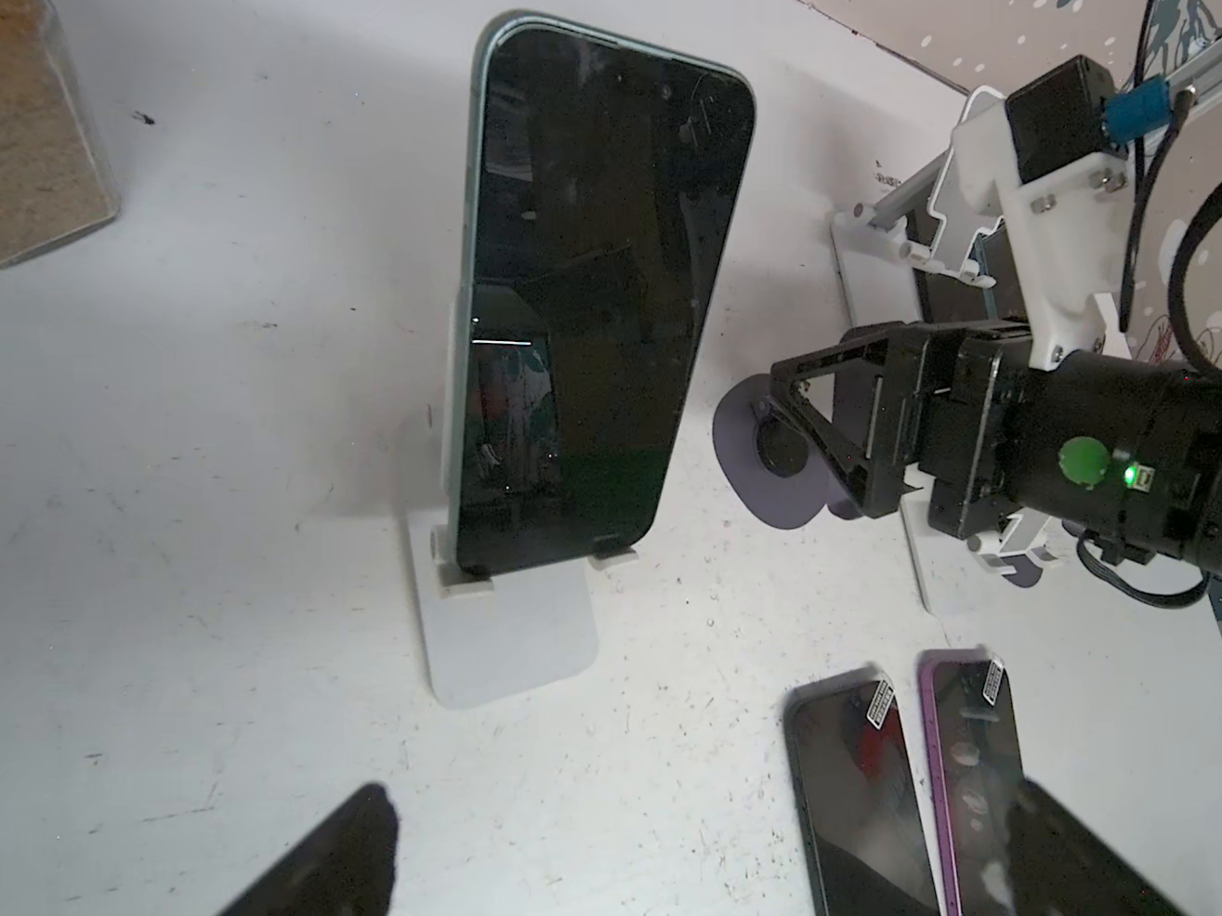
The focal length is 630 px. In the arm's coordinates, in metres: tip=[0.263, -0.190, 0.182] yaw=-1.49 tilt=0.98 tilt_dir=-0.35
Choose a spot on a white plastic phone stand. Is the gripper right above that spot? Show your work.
White plastic phone stand: pixel (510, 621)
Where the gripper would land: (443, 765)
Offset right in the picture ≈ 0.017 m
Offset up in the picture ≈ 0.048 m
Picture right, in the arm's axes = (cos(yaw), sin(yaw)) = (cos(-1.49), sin(-1.49)) = (0.081, -0.997)
Picture up, in the arm's axes = (-sin(yaw), cos(yaw)) = (0.997, 0.081)
Move = offset right · picture right + offset up · picture up = 0.017 · (0.081, -0.997) + 0.048 · (0.997, 0.081) = (0.049, -0.013) m
New position = tip + move = (0.263, -0.190) + (0.049, -0.013) = (0.312, -0.203) m
Length of the move = √(0.049² + (-0.013)²) = 0.051 m
Lined up (within 0.02 m)? 0.051 ≥ 0.02, so no
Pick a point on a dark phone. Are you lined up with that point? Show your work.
Dark phone: pixel (868, 854)
Where the gripper would land: (443, 765)
Offset right in the picture ≈ 0.201 m
Offset up in the picture ≈ -0.042 m
Picture right, in the arm's axes = (cos(yaw), sin(yaw)) = (cos(-1.49), sin(-1.49)) = (0.081, -0.997)
Picture up, in the arm's axes = (-sin(yaw), cos(yaw)) = (0.997, 0.081)
Move = offset right · picture right + offset up · picture up = 0.201 · (0.081, -0.997) + (-0.042) · (0.997, 0.081) = (-0.026, -0.204) m
New position = tip + move = (0.263, -0.190) + (-0.026, -0.204) = (0.237, -0.394) m
Length of the move = √((-0.026)² + (-0.204)²) = 0.206 m
Lined up (within 0.02 m)? 0.206 ≥ 0.02, so no
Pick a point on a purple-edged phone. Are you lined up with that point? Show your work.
Purple-edged phone: pixel (968, 778)
Where the gripper would land: (443, 765)
Offset right in the picture ≈ 0.281 m
Offset up in the picture ≈ -0.015 m
Picture right, in the arm's axes = (cos(yaw), sin(yaw)) = (cos(-1.49), sin(-1.49)) = (0.081, -0.997)
Picture up, in the arm's axes = (-sin(yaw), cos(yaw)) = (0.997, 0.081)
Move = offset right · picture right + offset up · picture up = 0.281 · (0.081, -0.997) + (-0.015) · (0.997, 0.081) = (0.008, -0.281) m
New position = tip + move = (0.263, -0.190) + (0.008, -0.281) = (0.271, -0.471) m
Length of the move = √(0.008² + (-0.281)²) = 0.281 m
Lined up (within 0.02 m)? 0.281 ≥ 0.02, so no
